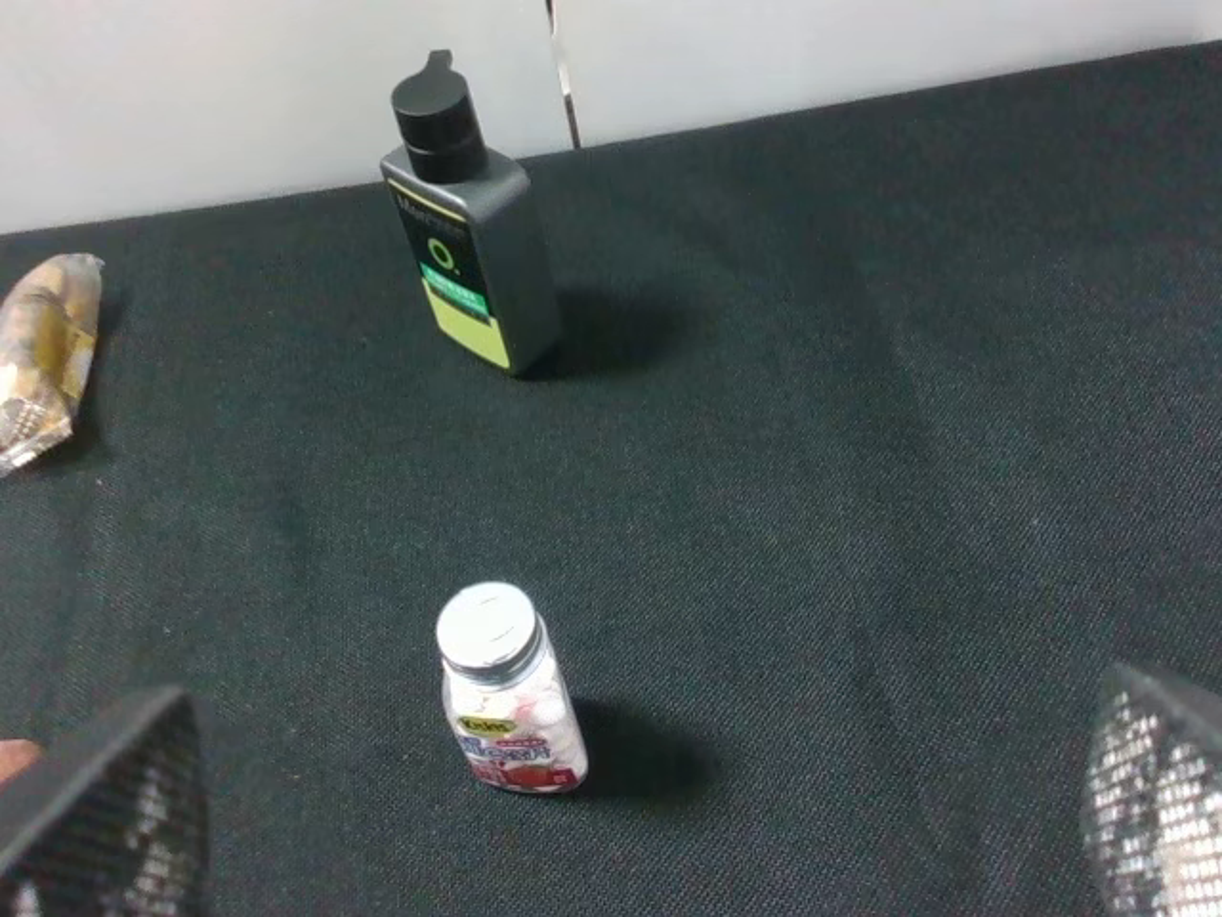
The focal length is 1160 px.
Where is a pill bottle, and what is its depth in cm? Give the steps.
Pixel: (510, 717)
Opposite edges: (445, 713), (561, 674)
Apparent size = sqrt((561 - 445)**2 + (713 - 674)**2) = 122 px
Real size ~ 4.1 cm
Distance from the camera = focal length * real size / apparent size = 1160 * 4.1 / 122 = 39.0 cm
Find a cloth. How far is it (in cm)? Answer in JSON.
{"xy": [860, 469], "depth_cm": 48.5}
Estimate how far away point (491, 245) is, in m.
0.486
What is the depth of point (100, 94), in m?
0.635
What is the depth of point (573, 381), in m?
0.539
